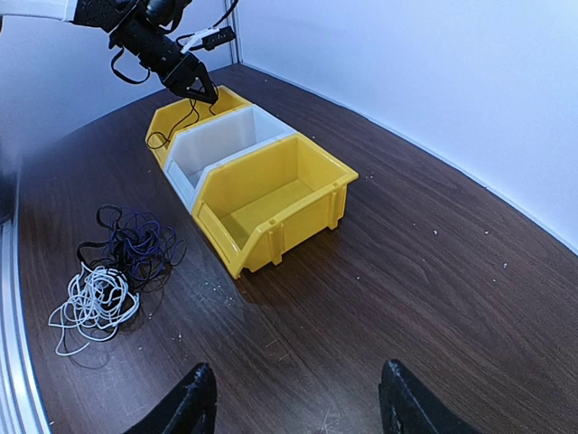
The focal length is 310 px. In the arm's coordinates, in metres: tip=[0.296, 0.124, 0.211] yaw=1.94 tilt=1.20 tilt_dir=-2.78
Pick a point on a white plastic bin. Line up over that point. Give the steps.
White plastic bin: pixel (203, 146)
Spot straight below the gripper: (298, 430)
Offset right in the picture ≈ -0.144 m
Offset up in the picture ≈ 0.385 m
Picture right, in the arm's axes = (cos(yaw), sin(yaw)) = (cos(1.94), sin(1.94)) = (-0.361, 0.933)
Picture up, in the arm's axes = (-sin(yaw), cos(yaw)) = (-0.933, -0.361)
Move = offset right * picture right + offset up * picture up = -0.144 * (-0.361, 0.933) + 0.385 * (-0.933, -0.361) = (-0.307, -0.273) m
Goal = tip + move = (0.296, 0.124) + (-0.307, -0.273) = (-0.011, -0.149) m
Length of the move = sqrt((-0.307)^2 + (-0.273)^2) = 0.411 m
Lined up already (within 0.02 m)? 0.411 >= 0.02, so no
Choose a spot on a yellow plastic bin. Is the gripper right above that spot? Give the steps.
Yellow plastic bin: pixel (272, 198)
Spot straight below the gripper: (298, 430)
Offset right in the picture ≈ -0.032 m
Offset up in the picture ≈ 0.302 m
Picture right, in the arm's axes = (cos(yaw), sin(yaw)) = (cos(1.94), sin(1.94)) = (-0.361, 0.933)
Picture up, in the arm's axes = (-sin(yaw), cos(yaw)) = (-0.933, -0.361)
Move = offset right * picture right + offset up * picture up = -0.032 * (-0.361, 0.933) + 0.302 * (-0.933, -0.361) = (-0.270, -0.139) m
Goal = tip + move = (0.296, 0.124) + (-0.270, -0.139) = (0.026, -0.015) m
Length of the move = sqrt((-0.270)^2 + (-0.139)^2) = 0.304 m
Lined up (within 0.02 m)? 0.304 >= 0.02, so no
